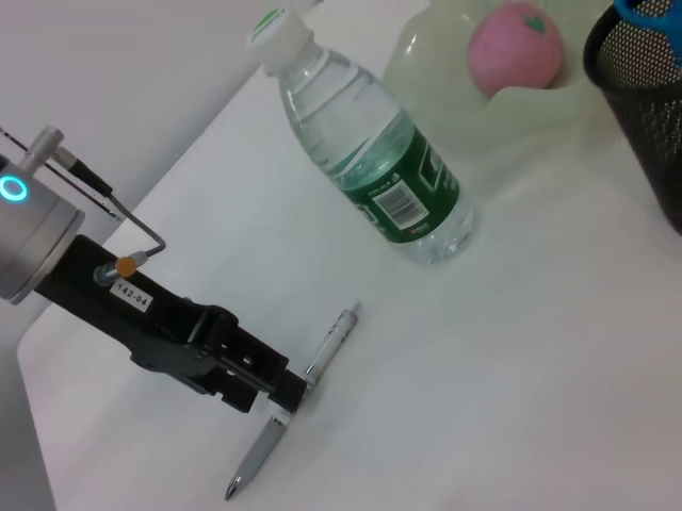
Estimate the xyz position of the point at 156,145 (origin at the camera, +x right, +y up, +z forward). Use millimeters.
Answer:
(-256, 149, 863)

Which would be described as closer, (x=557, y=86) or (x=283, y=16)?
(x=283, y=16)

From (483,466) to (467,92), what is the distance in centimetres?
29.5

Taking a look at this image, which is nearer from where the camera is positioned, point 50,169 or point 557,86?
point 557,86

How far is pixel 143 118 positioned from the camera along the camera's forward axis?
0.845 metres

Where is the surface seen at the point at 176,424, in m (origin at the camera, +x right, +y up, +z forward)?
(-0.129, -0.126, 0.487)

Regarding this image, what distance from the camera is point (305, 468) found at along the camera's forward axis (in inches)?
14.84

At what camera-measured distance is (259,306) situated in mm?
517

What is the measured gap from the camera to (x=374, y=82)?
1.165 feet

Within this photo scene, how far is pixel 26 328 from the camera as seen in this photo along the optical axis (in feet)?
2.694

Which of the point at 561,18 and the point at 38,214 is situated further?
the point at 561,18

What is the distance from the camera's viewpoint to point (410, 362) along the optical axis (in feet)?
1.235

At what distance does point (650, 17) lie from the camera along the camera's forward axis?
0.902 ft

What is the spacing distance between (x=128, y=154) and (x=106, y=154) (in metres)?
0.028

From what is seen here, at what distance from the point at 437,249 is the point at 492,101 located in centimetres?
9.5

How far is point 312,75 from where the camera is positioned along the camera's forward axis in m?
0.339

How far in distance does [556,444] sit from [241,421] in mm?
225

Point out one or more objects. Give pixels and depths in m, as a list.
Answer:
- pen (262, 445): 0.398 m
